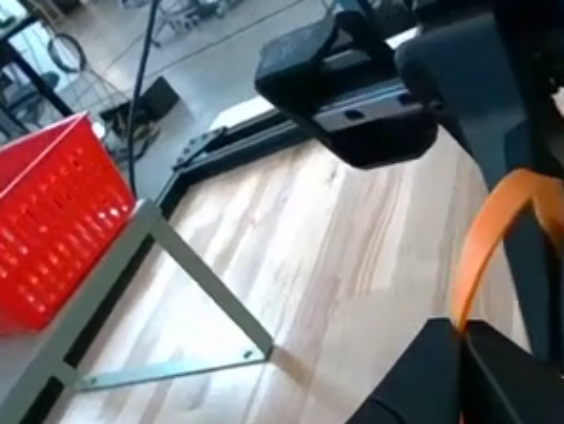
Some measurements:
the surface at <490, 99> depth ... 13.3 cm
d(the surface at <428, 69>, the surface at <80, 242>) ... 24.2 cm
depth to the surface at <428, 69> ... 14.1 cm
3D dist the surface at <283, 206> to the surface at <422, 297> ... 23.7 cm
